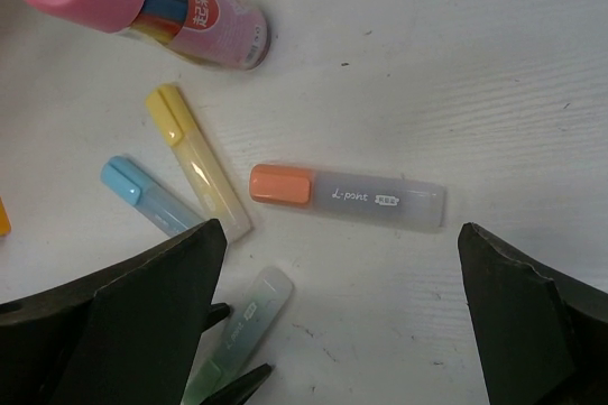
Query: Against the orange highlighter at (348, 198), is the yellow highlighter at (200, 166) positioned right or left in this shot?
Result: Left
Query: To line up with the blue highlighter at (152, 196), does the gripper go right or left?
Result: Left
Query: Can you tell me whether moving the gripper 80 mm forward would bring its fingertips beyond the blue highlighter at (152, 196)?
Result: Nope
